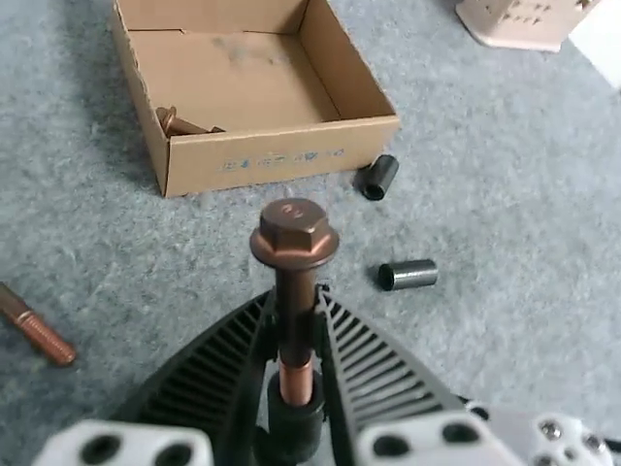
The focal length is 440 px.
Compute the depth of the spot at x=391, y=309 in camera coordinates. 10.8 in
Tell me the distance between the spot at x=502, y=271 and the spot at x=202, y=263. 8.5 in
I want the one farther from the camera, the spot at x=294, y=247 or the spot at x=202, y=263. the spot at x=202, y=263
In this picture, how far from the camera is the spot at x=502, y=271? 12.7 in
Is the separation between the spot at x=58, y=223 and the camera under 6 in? no
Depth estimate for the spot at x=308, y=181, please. 12.1 in
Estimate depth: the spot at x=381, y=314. 10.6 in
